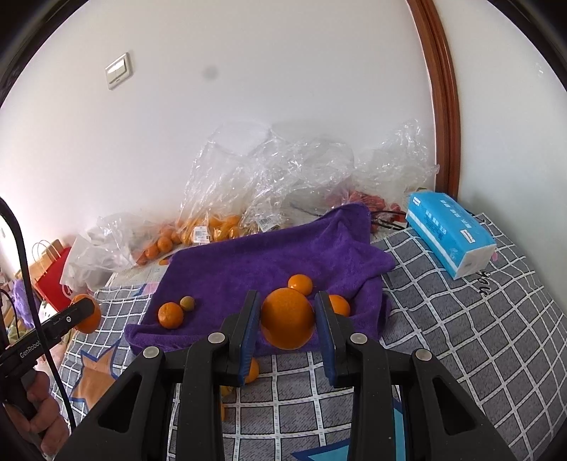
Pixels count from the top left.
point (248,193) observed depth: 45.1 centimeters
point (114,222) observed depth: 35.8 centimeters
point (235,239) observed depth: 39.5 centimeters
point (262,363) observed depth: 22.9 centimeters
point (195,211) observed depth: 46.7 centimeters
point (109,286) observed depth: 39.8 centimeters
